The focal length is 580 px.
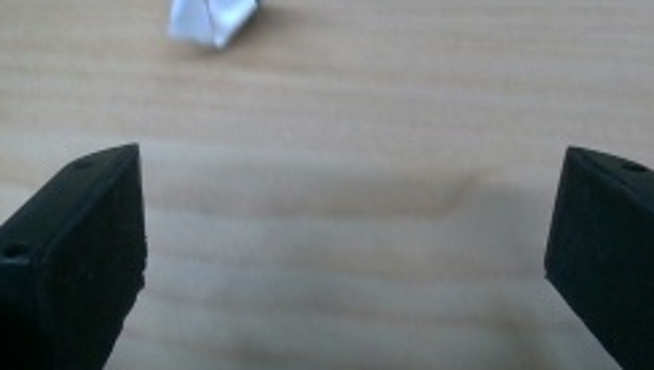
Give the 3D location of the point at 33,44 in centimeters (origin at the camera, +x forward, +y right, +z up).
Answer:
(16.6, -8.8, 4.2)

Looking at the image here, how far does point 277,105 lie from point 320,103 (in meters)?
0.01

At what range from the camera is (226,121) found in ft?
0.48

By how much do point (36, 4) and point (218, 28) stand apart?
0.07m

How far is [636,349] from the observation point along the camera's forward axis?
0.264ft

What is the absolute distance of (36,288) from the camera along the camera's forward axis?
0.06 m

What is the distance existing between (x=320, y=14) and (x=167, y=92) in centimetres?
4.8

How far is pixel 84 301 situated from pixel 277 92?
0.09m

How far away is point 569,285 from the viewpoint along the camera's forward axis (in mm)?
105

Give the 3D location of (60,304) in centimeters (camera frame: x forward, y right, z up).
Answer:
(6.8, -3.2, -1.4)

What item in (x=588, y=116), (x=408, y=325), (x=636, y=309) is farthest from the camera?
(x=588, y=116)

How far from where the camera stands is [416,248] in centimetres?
12.6

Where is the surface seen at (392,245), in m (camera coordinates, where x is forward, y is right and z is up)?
(0.127, 0.014, -0.013)

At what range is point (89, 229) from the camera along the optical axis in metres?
0.08

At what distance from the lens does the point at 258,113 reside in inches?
5.79

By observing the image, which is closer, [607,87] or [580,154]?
[580,154]

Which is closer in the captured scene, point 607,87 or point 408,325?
point 408,325

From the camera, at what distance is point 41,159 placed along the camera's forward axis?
144 millimetres

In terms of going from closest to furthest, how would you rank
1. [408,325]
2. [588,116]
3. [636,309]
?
[636,309], [408,325], [588,116]

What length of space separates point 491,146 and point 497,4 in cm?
4.8

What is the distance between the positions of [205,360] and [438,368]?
0.04 m

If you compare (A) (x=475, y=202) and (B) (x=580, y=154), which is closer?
(B) (x=580, y=154)

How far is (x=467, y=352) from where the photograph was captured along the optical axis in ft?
0.38
